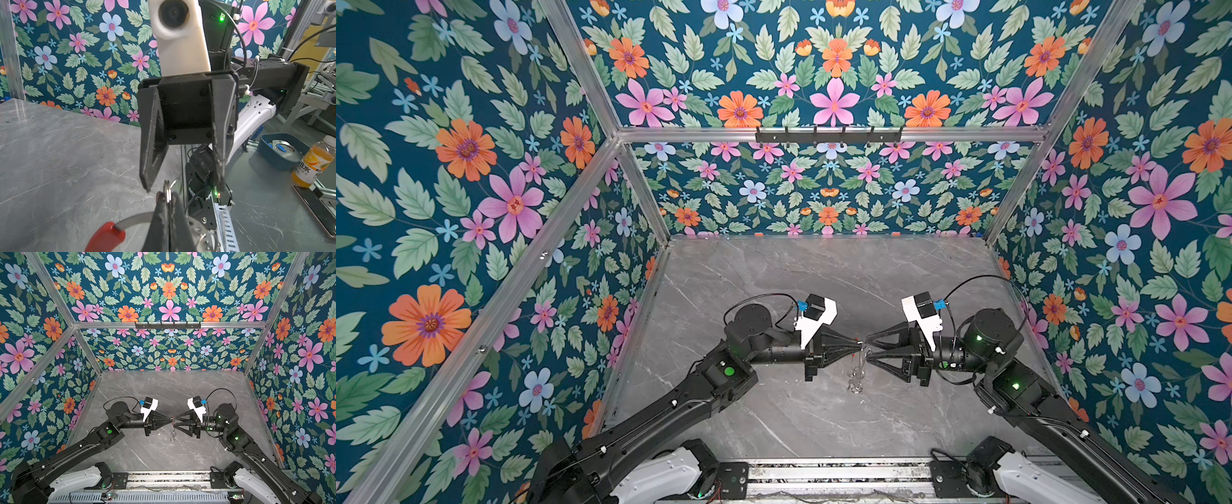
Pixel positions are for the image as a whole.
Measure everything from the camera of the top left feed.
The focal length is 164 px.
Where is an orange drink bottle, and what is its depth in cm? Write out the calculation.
Location: (314, 163)
Opposite edges: (295, 184), (335, 138)
Apparent size = √((335 − 295)² + (184 − 138)²) = 61 px
Actual size ≈ 20.6 cm
Distance = focal length × actual size ÷ apparent size = 164 × 20.6 ÷ 61 = 55.4 cm
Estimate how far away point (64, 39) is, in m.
0.623
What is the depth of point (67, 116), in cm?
64.2
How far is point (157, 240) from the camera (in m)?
0.062
